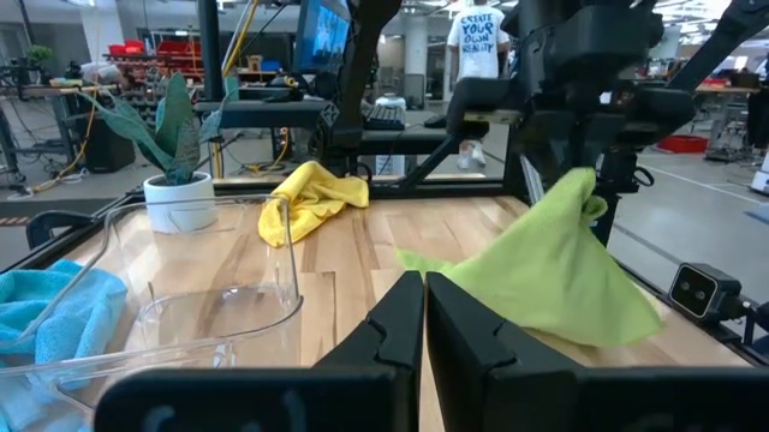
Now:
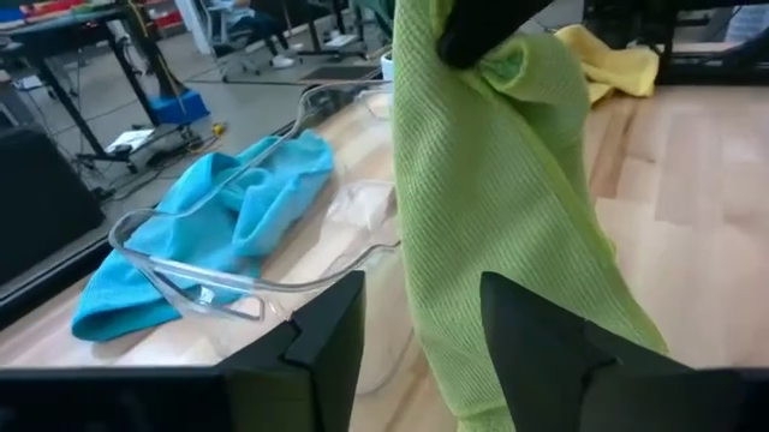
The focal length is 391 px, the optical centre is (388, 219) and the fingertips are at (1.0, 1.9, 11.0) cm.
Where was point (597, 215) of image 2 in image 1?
[373, 280]
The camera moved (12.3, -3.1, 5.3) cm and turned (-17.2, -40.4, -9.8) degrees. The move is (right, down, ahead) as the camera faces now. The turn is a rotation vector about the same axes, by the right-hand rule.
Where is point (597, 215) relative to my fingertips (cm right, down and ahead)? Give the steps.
In image 1: (373, 280)
Lens distortion: small
Without the rotation = (373, 280) rotated by (17.2, 40.4, 9.8) degrees = (694, 182)
Shift in x = 694 - 597 = 97 px
Pixels from centre = 694 - 388 = 306 px
Depth = (focal length · move right - pixels from centre · move ahead) / shift = (391 · 12.3 - 306 · 5.3) / 97 = (4809.3 - 1621.8) / 97 = 3187.5 / 97 = 32.9 cm
Right of the camera ≈ 17.8 cm
Down from the camera ≈ -0.4 cm
From the fingertips = (right, down, depth) - fingertips = (17.8, -0.4, 32.9) - (1.0, 1.9, 11.0) = (16.8, -2.3, 21.9) cm
Would the fingertips close on that exact spot? no
